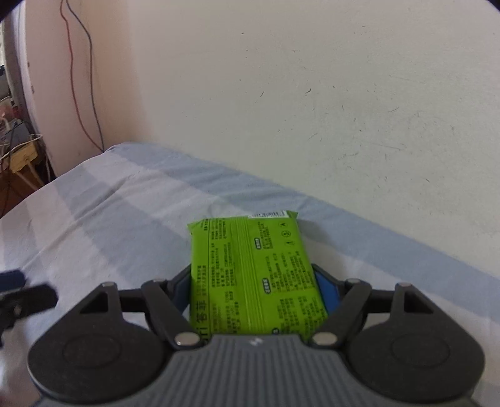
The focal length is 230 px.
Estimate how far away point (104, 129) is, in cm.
42.0
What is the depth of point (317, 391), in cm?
3.8
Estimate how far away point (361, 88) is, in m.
0.138
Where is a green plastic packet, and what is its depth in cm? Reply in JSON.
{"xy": [249, 296], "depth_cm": 10.4}
